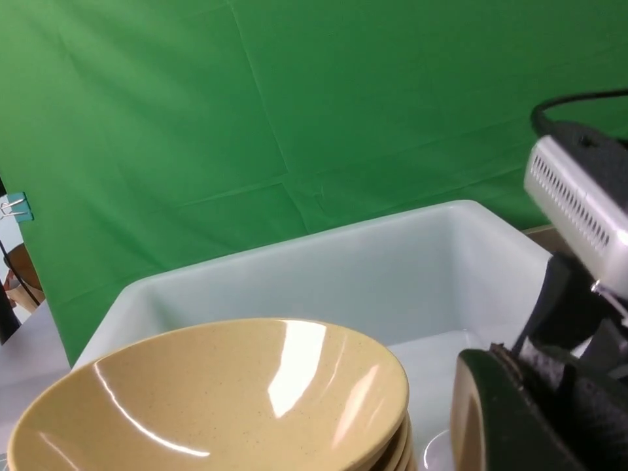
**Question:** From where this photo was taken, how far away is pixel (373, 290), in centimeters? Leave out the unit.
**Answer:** 65.8

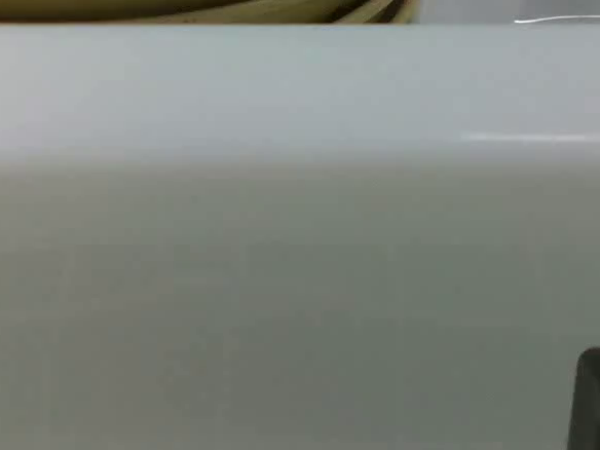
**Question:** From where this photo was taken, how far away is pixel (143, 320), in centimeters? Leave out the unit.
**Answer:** 17.0

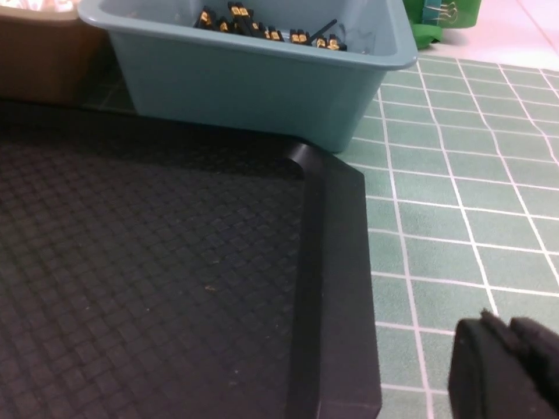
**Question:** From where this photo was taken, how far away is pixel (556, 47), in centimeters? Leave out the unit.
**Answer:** 72.6

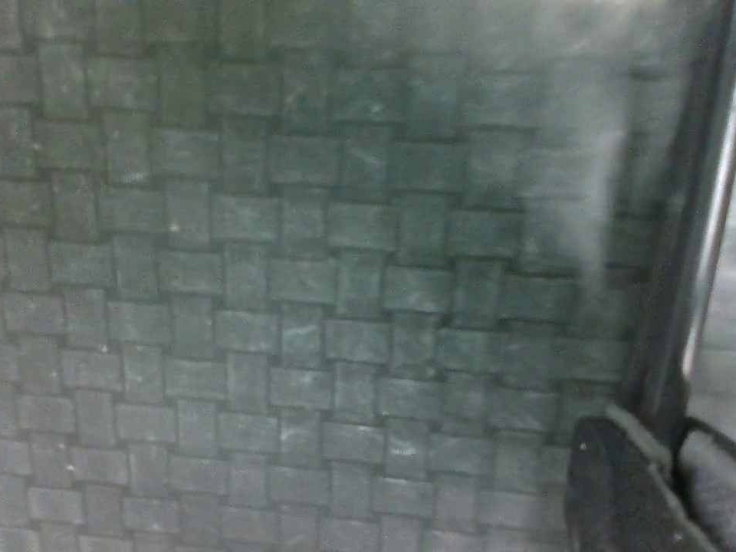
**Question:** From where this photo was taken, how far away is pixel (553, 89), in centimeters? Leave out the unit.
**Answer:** 11.3

